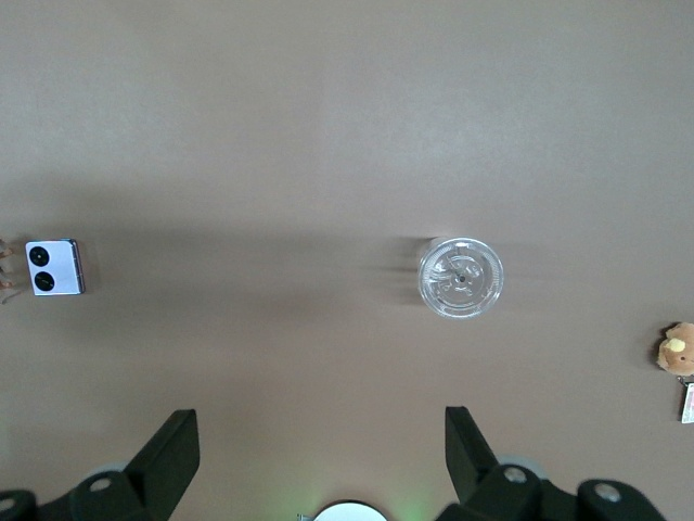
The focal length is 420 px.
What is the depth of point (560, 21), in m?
0.556
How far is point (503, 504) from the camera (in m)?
0.094
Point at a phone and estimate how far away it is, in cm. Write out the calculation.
Pixel: (54, 267)
Endpoints: (50, 240), (57, 296)
Apparent size = √((57 - 50)² + (296 - 240)²) = 56 px
True size ≈ 8.8 cm
Depth = focal length · true size / apparent size = 420 · 8.8 / 56 = 66.0 cm
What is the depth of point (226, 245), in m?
0.645
